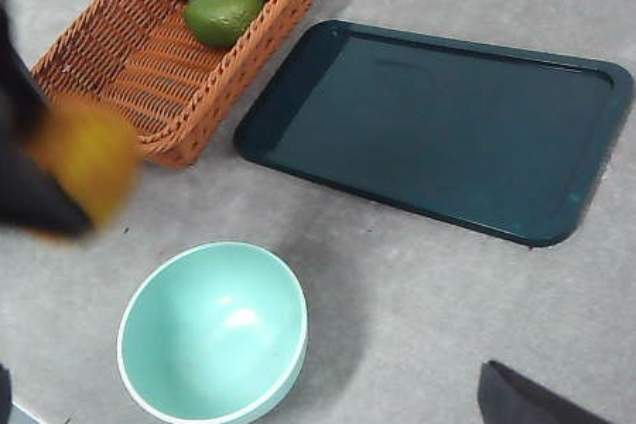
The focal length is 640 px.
Q: 3 centimeters of clearance, enough for the blurred golden oval fruit?
A: no
Q: Tell me how far it is between the blurred golden oval fruit at (81, 161) and the dark rectangular plate at (440, 126). Reply in plain English.
A: My estimate is 30.6 centimeters.
Q: Calculate the distance from the bowl at (214, 334) to the grey desk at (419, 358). Reply in plain English.
A: That's roughly 13.7 centimeters.
